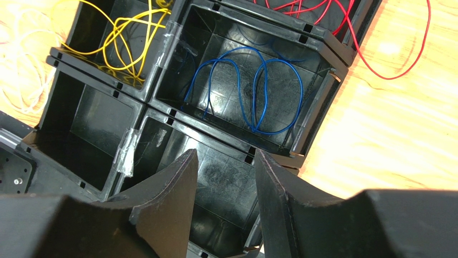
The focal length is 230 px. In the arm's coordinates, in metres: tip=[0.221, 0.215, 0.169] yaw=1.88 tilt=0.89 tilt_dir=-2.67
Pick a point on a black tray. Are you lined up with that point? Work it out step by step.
Black tray: pixel (322, 69)
Spot straight below the gripper: (241, 145)
Error right in the image ≈ 0.082 m
Error up in the image ≈ 0.080 m
Image right, in the arm's axes = (cos(yaw), sin(yaw)) = (cos(1.88), sin(1.88)) = (-0.304, 0.953)
Image up, in the arm's axes = (-sin(yaw), cos(yaw)) = (-0.953, -0.304)
Move = error right × image right + error up × image up = 0.082 × (-0.304, 0.953) + 0.080 × (-0.953, -0.304) = (-0.101, 0.054) m
Goal = tip + move = (0.221, 0.215) + (-0.101, 0.054) = (0.120, 0.269) m
Length of the move = √((-0.101)² + 0.054²) = 0.115 m
Lined up (within 0.02 m)? 0.115 ≥ 0.02, so no
